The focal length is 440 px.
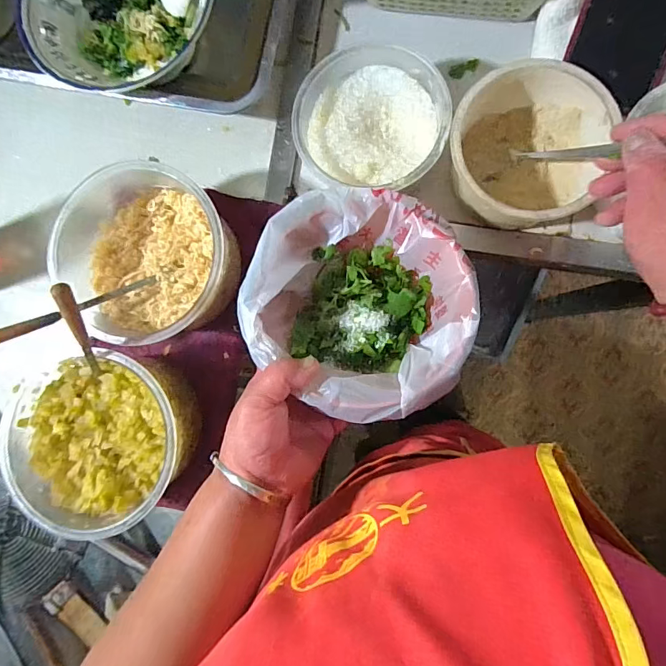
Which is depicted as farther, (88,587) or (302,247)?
(88,587)

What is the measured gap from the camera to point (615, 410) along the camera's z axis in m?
1.23

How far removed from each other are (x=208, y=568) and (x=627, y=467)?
130.1 centimetres

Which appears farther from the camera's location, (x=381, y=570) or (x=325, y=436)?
(x=325, y=436)

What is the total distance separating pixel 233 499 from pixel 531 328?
1.14 m

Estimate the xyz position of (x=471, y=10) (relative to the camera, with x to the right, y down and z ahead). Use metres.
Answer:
(0.137, -0.318, 0.414)

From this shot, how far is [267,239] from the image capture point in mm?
361

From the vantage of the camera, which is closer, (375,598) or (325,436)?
(375,598)

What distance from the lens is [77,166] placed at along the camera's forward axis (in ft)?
1.62

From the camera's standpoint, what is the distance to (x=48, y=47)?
427mm

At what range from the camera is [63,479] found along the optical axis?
408mm

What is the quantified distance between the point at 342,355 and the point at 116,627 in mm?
246

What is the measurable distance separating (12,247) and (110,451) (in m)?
0.27

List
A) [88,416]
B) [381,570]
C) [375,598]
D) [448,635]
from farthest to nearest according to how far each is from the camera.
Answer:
[88,416], [381,570], [375,598], [448,635]

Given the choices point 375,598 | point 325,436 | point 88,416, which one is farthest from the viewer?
point 88,416

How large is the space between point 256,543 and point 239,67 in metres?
0.48

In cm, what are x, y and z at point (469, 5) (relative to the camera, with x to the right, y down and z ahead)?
(13.2, -31.6, 40.4)

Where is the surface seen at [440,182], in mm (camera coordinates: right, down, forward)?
(110, -155, 438)

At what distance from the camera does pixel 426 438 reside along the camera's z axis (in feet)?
1.89

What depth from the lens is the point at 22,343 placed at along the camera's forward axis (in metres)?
0.49

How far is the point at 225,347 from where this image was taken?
1.528ft

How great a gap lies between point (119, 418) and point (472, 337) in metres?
0.32

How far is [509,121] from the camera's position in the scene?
420 millimetres
